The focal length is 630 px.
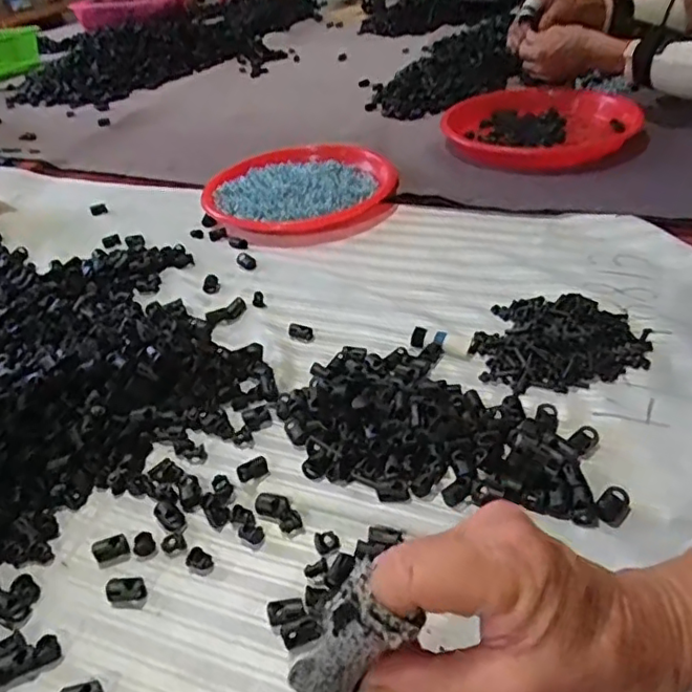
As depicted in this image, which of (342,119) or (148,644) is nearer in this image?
(148,644)

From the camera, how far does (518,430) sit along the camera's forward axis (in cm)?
41.0

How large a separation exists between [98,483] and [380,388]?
204 millimetres

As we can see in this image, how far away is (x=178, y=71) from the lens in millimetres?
1141

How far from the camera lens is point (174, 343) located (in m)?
0.48

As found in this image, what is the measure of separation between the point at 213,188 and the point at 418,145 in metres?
0.27

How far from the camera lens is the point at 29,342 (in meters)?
0.51

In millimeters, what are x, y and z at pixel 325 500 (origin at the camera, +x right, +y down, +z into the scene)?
(-13, 97, 393)

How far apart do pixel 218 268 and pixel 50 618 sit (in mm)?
368

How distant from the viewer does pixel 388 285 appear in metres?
0.58

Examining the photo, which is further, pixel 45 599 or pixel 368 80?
pixel 368 80

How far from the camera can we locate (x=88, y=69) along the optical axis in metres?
1.11

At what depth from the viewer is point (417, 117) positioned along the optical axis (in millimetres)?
868

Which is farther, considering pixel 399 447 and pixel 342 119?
pixel 342 119

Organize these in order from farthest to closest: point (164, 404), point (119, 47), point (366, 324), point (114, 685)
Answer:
point (119, 47), point (366, 324), point (164, 404), point (114, 685)

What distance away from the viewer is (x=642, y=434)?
0.41 metres

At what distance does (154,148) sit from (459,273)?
1.940ft

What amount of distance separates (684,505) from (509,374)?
143 mm

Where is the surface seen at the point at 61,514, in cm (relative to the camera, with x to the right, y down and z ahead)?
(-18.5, 10.9, 40.6)

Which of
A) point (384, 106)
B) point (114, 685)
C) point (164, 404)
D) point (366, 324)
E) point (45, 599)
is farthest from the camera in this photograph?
point (384, 106)

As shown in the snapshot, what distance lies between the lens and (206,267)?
637 mm

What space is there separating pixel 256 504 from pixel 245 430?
0.06 m

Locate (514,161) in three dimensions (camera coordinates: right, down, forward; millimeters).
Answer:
(187, -204, 695)
